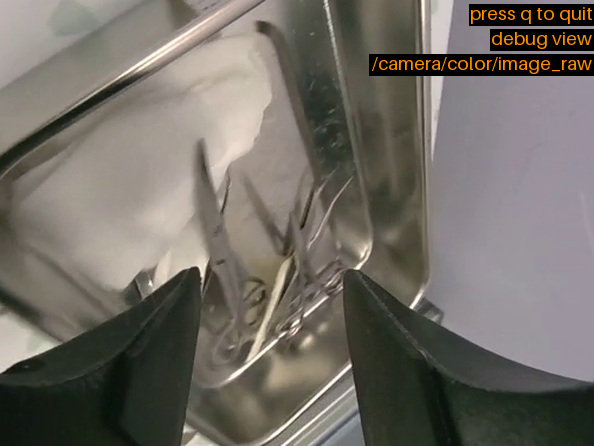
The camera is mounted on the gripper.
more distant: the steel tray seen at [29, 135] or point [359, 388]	point [359, 388]
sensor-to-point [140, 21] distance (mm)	128
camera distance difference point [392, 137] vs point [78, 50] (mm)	98
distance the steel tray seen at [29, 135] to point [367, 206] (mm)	216
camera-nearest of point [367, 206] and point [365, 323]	point [365, 323]
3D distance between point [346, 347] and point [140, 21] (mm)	228
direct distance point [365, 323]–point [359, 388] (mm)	21
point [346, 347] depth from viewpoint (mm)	296
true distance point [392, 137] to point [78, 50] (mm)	146
